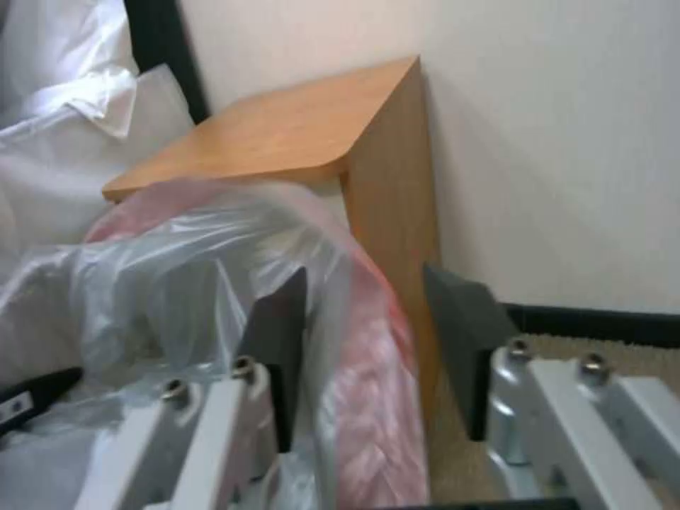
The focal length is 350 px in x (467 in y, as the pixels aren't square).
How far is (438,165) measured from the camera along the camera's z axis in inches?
24.82

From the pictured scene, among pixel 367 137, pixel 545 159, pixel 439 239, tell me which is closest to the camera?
pixel 367 137

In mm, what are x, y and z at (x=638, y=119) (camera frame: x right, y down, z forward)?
(424, -146, 486)

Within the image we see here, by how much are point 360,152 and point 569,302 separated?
52.5cm

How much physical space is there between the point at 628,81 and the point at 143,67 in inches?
32.09

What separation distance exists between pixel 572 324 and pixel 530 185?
0.233 meters

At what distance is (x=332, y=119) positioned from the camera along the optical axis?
1.379 feet

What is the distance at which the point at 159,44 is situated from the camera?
0.678 meters

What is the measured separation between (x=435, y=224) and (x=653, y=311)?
1.264ft

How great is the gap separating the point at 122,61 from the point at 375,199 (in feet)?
1.734

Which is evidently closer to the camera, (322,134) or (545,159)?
(322,134)

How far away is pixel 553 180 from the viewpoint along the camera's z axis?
0.564 metres

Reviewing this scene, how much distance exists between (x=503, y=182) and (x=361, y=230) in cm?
36.4

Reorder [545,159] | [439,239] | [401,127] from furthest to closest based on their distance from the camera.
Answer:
[439,239] → [545,159] → [401,127]

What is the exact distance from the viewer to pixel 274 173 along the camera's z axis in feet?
1.116

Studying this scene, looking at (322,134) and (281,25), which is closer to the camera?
(322,134)

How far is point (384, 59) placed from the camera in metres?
0.588

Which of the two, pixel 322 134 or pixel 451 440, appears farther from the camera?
pixel 451 440

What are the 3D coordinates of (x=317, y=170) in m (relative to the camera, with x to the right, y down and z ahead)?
(-0.021, -0.059, 0.319)

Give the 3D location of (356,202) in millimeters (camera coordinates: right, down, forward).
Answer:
(16, -40, 345)

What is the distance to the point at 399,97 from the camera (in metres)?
0.462

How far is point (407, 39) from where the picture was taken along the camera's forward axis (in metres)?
0.561

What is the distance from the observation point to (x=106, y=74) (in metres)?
0.582
